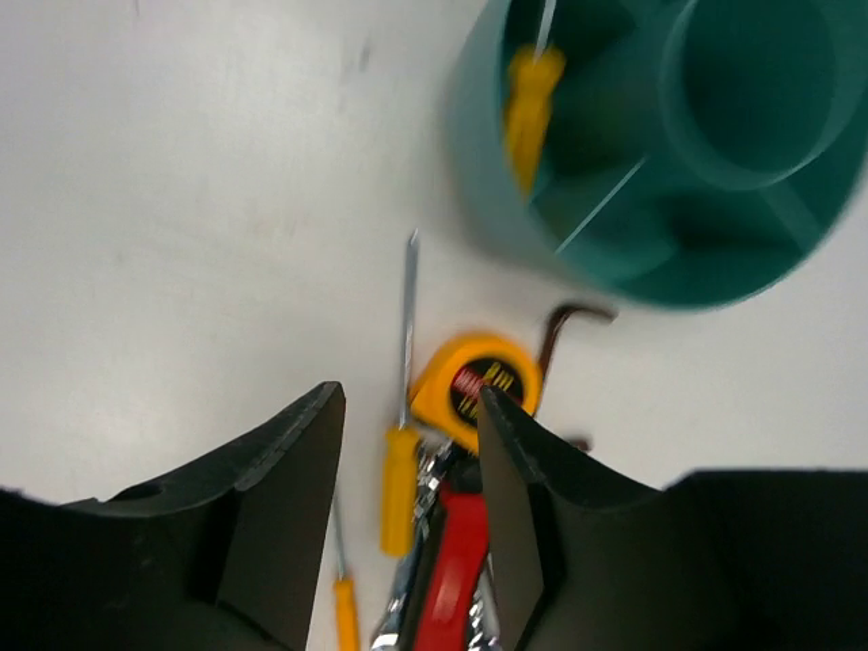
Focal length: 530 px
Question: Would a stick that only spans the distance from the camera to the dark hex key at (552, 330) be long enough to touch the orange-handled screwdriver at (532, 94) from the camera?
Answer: Yes

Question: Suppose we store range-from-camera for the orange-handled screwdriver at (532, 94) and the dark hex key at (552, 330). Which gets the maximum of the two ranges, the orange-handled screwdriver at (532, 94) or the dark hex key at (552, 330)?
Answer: The dark hex key

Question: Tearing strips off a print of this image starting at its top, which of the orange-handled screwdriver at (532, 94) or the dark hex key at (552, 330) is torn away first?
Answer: The orange-handled screwdriver

